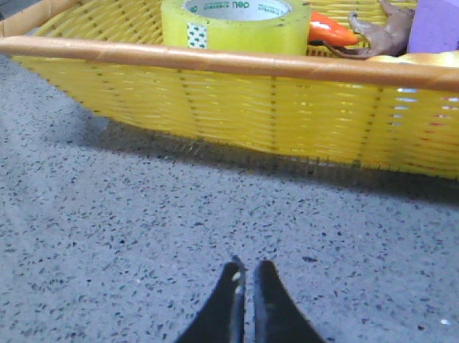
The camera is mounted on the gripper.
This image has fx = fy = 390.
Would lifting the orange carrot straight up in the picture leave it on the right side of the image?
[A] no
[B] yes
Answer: B
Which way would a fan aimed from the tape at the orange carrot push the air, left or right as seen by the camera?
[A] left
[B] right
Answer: B
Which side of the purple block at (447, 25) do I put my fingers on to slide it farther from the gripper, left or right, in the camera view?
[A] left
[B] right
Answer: A
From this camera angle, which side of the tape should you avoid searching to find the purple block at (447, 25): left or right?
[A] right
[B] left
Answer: B
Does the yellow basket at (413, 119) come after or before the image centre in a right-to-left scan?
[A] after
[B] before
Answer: B
